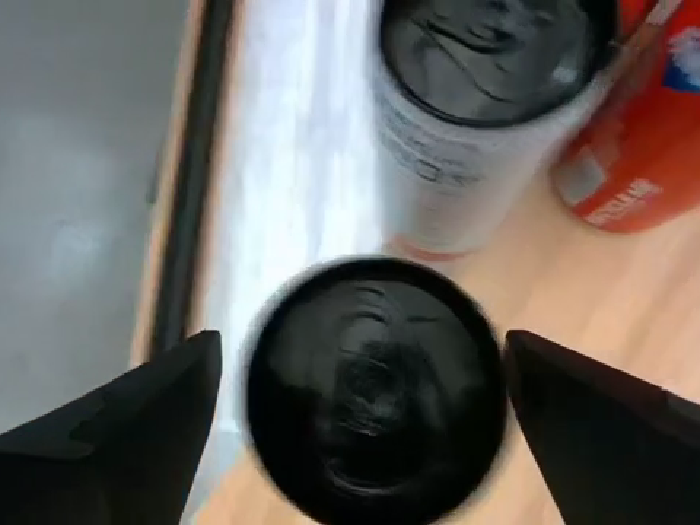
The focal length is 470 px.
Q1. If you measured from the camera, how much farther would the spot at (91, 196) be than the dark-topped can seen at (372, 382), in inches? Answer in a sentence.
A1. The additional distance from the camera to the spot at (91, 196), beyond the dark-topped can seen at (372, 382), is 45.3 inches.

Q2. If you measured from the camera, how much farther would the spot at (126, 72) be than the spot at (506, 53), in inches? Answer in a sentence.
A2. The additional distance from the camera to the spot at (126, 72), beyond the spot at (506, 53), is 47.9 inches.

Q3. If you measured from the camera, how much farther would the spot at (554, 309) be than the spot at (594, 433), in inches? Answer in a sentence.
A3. The additional distance from the camera to the spot at (554, 309), beyond the spot at (594, 433), is 6.5 inches.

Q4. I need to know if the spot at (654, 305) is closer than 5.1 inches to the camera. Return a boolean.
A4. False

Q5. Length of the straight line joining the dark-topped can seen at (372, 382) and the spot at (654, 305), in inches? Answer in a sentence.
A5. Measured point to point, the dark-topped can seen at (372, 382) and the spot at (654, 305) are 8.0 inches apart.

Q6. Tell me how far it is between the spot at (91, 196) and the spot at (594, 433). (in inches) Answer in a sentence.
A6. Measured in 3D, the distance from the spot at (91, 196) to the spot at (594, 433) is 55.3 inches.

